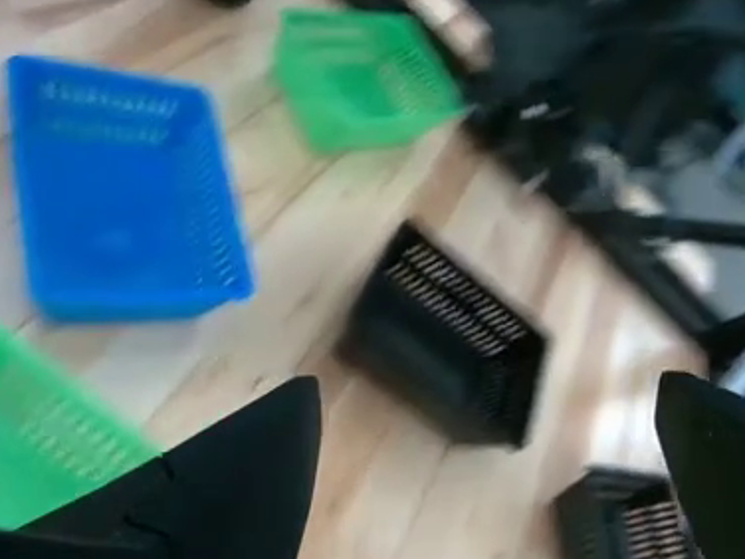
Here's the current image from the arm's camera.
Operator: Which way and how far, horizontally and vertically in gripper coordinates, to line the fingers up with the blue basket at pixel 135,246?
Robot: left by 19.8 centimeters, down by 5.6 centimeters
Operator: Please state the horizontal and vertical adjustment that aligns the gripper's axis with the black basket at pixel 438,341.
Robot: left by 0.4 centimeters, down by 16.3 centimeters
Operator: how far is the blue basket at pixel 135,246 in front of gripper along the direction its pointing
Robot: 29.5 centimeters
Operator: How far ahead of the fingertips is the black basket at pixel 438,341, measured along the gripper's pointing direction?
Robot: 38.6 centimeters
